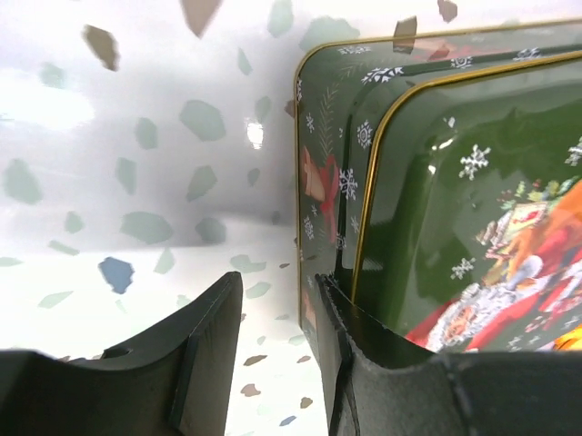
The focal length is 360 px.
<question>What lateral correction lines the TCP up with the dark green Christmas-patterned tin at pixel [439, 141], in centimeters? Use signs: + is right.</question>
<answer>4.0</answer>
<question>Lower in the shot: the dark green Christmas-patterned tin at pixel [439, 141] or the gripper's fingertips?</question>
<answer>the gripper's fingertips</answer>
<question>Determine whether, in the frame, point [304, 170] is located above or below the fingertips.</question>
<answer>above</answer>
